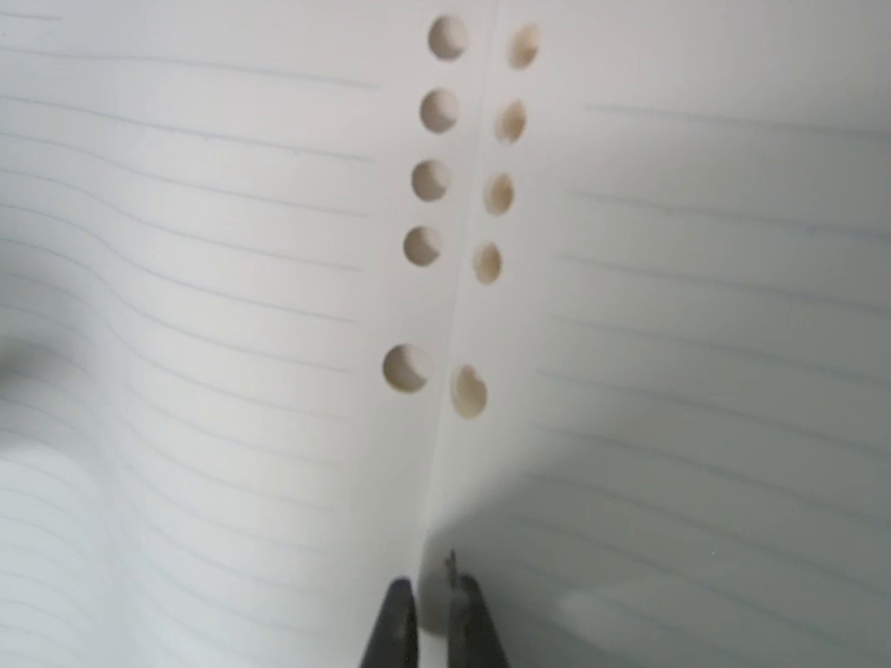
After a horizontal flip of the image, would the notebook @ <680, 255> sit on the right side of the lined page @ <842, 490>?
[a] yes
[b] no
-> a
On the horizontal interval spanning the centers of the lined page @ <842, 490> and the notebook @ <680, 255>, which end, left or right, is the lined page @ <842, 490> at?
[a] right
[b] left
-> a
